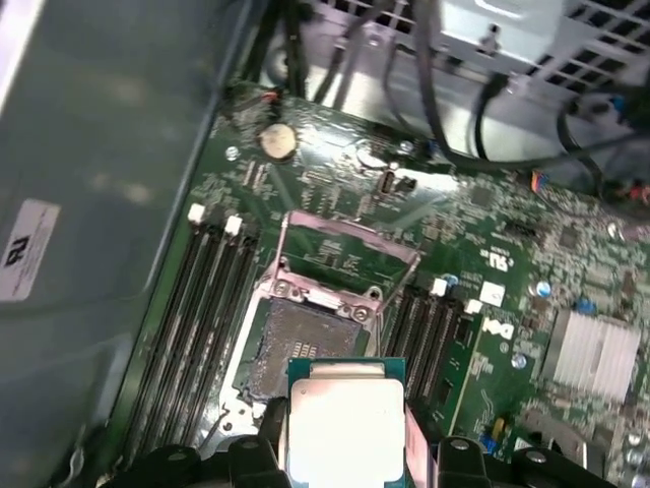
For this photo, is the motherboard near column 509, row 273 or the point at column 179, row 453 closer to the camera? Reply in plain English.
The motherboard near column 509, row 273 and the point at column 179, row 453 differ in depth, and the closer of them is the point at column 179, row 453.
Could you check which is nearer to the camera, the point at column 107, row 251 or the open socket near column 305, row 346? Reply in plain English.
Of the point at column 107, row 251 and the open socket near column 305, row 346, nearest the camera position is the point at column 107, row 251.
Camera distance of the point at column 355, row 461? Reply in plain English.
In camera coordinates, the point at column 355, row 461 has a depth of 15 cm.
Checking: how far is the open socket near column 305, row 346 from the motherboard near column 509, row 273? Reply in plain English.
The distance separating the open socket near column 305, row 346 and the motherboard near column 509, row 273 is roughly 13 cm.
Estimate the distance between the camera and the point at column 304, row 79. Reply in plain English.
The camera sees the point at column 304, row 79 at a depth of 25 cm.
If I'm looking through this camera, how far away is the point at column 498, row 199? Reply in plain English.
Measured from the camera, the point at column 498, row 199 is 24 cm away.
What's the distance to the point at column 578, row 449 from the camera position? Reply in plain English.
Seen from the camera, the point at column 578, row 449 lies at a depth of 17 cm.
